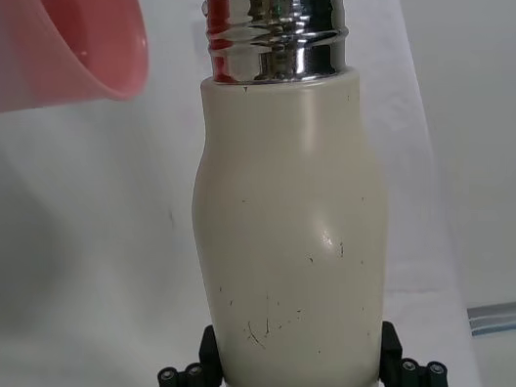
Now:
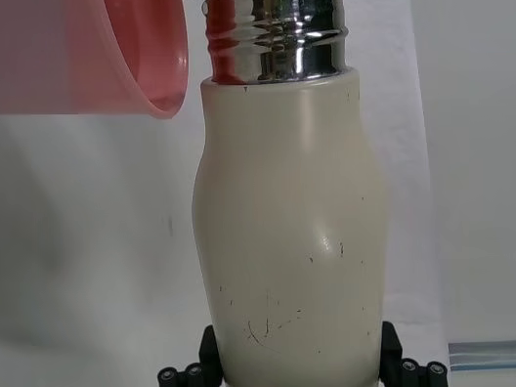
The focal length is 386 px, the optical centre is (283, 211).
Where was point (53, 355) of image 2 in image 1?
[60, 351]
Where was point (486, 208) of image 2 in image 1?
[493, 169]
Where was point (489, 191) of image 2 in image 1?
[494, 150]
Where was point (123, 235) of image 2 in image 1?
[121, 231]
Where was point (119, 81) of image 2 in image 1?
[67, 66]
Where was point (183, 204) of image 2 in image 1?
[182, 197]
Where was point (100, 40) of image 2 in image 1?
[37, 25]
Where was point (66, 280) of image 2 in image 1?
[65, 279]
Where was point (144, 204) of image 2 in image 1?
[139, 200]
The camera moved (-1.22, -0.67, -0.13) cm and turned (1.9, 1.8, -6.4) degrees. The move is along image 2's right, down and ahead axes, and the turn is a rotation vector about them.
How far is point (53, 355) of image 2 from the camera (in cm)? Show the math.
In image 1: (60, 351)
Lens distortion: small
Corrected for the turn = (60, 351) rotated by (-1.9, -1.8, 6.4) degrees = (25, 341)
Shift in x = 25 - 53 = -28 px
Pixels from centre = 25 - 283 = -258 px
Depth = (focal length * move right - pixels from centre * move ahead) / shift = (386 * (-1.22) - (-258) * (-0.13)) / (-28) = (-470.92 - 33.54) / (-28) = -504.46 / (-28) = 18.0 cm
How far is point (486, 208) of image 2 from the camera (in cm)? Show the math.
In image 1: (493, 169)
Lens distortion: small
Corrected for the turn = (493, 169) rotated by (-1.9, -1.8, 6.4) degrees = (480, 205)
Shift in x = 480 - 486 = -6 px, too small to triangulate
Estimated depth ≈ 69.0 cm
